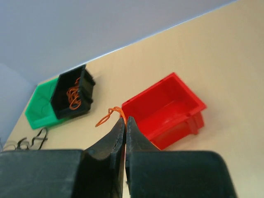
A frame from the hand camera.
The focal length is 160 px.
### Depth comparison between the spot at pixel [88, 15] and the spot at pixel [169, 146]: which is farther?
spot at pixel [88, 15]

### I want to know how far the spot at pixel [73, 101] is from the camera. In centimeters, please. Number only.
55.9

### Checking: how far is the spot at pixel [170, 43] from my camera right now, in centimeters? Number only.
56.3

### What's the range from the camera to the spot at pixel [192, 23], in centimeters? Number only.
57.3

